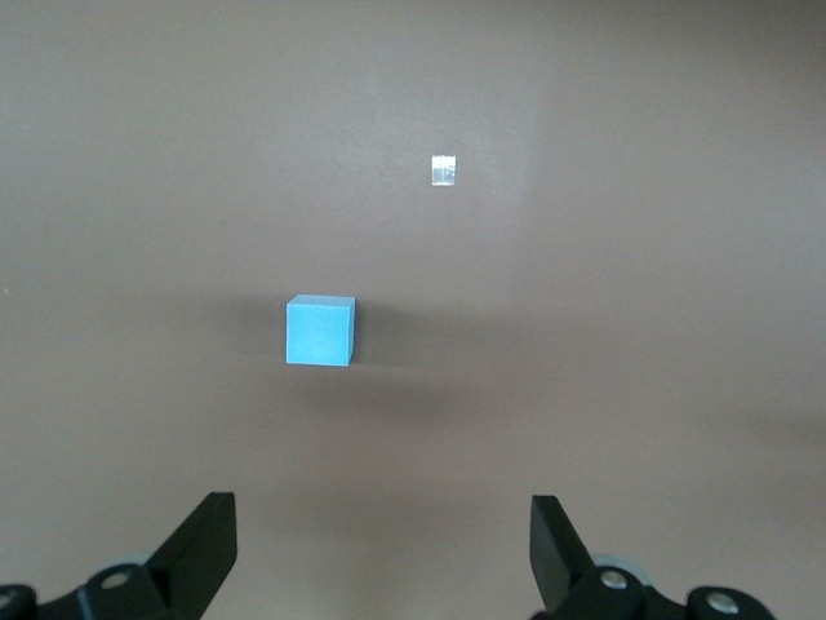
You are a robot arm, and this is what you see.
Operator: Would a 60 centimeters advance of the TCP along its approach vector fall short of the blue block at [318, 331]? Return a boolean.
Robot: false
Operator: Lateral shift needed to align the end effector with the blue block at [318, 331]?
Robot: The side-to-side move that centers the gripper on the blue block at [318, 331] is 8.7 centimeters left.
